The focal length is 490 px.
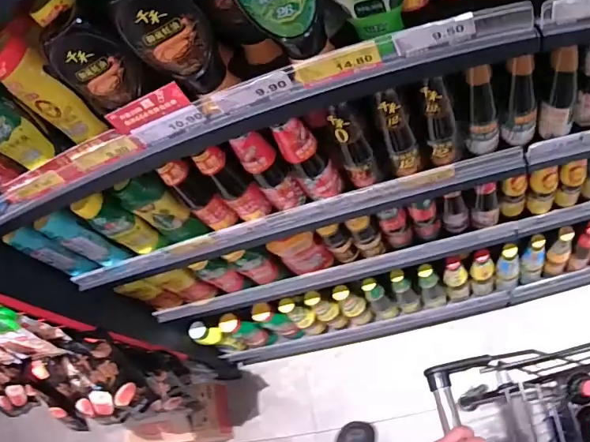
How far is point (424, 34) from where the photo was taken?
1.575 ft

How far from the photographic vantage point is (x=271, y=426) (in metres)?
1.526

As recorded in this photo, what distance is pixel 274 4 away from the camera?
436 millimetres

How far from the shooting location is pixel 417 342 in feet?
5.069

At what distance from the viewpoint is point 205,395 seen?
1.472 metres

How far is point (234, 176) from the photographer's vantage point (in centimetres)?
73.0

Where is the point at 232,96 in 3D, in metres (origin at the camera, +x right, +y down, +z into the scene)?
(-0.072, -0.142, 0.538)

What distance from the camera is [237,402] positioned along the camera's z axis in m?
1.619

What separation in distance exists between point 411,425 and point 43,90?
1.365 meters

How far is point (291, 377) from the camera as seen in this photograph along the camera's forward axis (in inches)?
64.27

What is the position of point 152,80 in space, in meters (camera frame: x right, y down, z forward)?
(-0.161, -0.160, 0.516)

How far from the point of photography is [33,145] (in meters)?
0.564

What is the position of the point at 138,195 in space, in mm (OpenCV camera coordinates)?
(-248, -43, 740)
